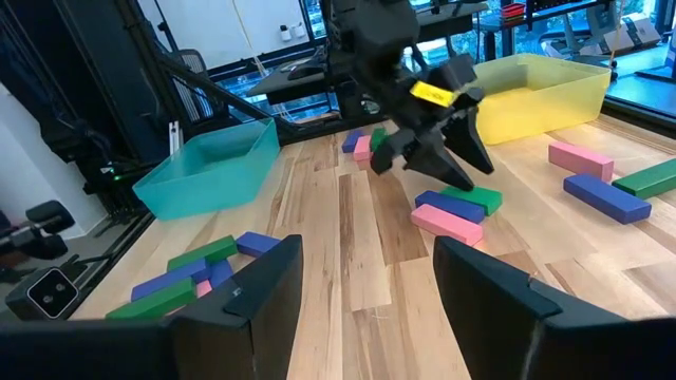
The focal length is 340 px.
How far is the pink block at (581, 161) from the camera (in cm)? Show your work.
True size ≈ 7.2 cm
Edge pixels: (548, 152), (611, 169)
Apparent size = sqrt((611 - 548)^2 + (169 - 152)^2) = 65 px
Depth = focal length * true size / apparent size = 340 * 7.2 / 65 = 37.7 cm
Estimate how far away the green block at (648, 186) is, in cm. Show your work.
True size ≈ 2.7 cm
Edge pixels: (643, 170), (652, 195)
Apparent size = sqrt((652 - 643)^2 + (195 - 170)^2) = 27 px
Depth = focal length * true size / apparent size = 340 * 2.7 / 27 = 34.0 cm
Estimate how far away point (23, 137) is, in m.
2.771
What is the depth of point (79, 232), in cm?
313.4
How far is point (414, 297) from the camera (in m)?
0.290
